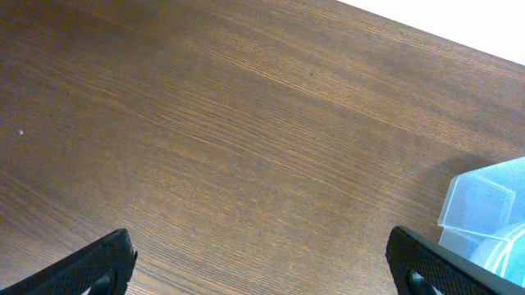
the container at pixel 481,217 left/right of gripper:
right
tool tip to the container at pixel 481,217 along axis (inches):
6.7
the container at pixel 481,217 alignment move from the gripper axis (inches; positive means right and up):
[10.0, -5.3]
